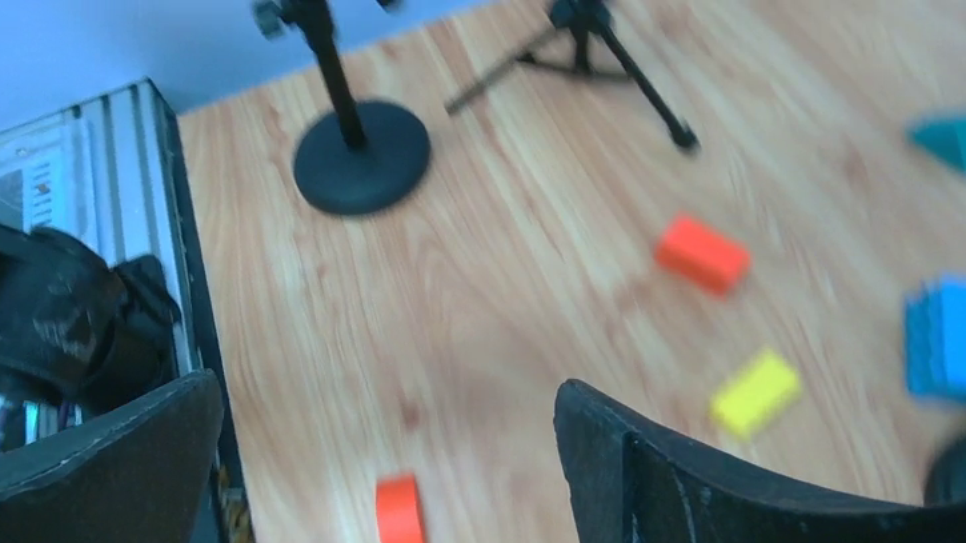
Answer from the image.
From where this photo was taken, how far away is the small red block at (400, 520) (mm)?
329 mm.
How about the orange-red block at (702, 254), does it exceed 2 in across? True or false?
False.
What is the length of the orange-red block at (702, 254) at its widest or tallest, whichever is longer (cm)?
I'd say 5.4 cm.
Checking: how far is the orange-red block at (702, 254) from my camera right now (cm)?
The orange-red block at (702, 254) sits about 35.6 cm away.
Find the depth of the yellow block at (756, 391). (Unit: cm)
Around 32.7 cm.
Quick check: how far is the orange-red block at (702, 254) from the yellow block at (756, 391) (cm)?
Looks like 8.8 cm.
